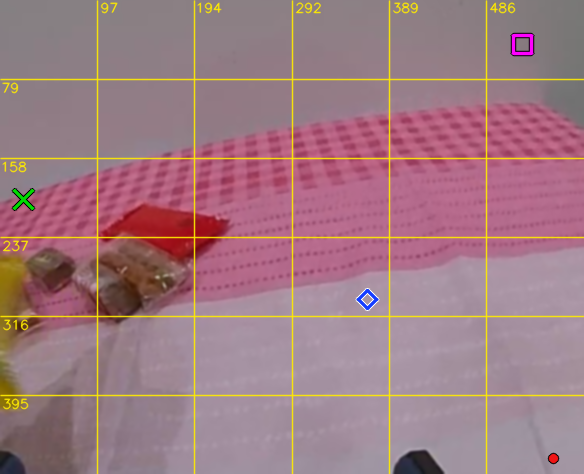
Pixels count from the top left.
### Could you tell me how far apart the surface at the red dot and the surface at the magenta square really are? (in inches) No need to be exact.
20

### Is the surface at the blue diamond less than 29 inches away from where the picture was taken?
Yes.

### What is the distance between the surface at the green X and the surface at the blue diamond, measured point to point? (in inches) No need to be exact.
19

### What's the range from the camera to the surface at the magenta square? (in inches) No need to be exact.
21

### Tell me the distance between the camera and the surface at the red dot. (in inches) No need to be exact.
8

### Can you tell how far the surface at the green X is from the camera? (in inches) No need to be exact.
22

